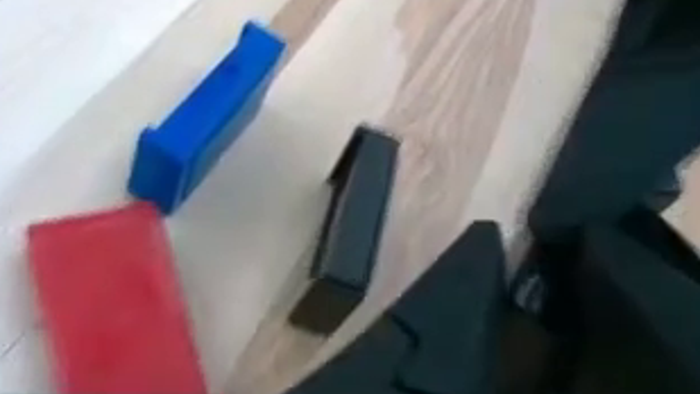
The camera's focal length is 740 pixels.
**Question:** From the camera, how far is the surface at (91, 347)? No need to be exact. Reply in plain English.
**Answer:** In camera coordinates, the surface at (91, 347) has a depth of 21 cm.

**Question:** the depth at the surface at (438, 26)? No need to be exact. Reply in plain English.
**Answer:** The surface at (438, 26) is at a depth of 34 cm.

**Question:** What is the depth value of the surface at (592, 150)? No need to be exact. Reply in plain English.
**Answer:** Judging by eye, the surface at (592, 150) is 11 cm from the camera.

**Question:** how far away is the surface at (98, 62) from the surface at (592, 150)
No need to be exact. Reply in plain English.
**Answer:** The surface at (592, 150) and the surface at (98, 62) sit about 21 cm from each other.

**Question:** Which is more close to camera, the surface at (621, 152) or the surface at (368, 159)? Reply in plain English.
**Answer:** Measured from the camera, the closer of the surface at (621, 152) and the surface at (368, 159) is the surface at (621, 152).

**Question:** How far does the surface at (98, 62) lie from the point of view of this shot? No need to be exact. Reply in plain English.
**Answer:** From the viewpoint of this photo, the surface at (98, 62) is 27 cm away.

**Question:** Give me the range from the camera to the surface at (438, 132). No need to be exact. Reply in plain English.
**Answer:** In this image, the depth of the surface at (438, 132) is roughly 31 cm.

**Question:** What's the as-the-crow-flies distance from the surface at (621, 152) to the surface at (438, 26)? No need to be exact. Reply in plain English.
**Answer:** The segment joining the surface at (621, 152) and the surface at (438, 26) has a length of 24 cm.

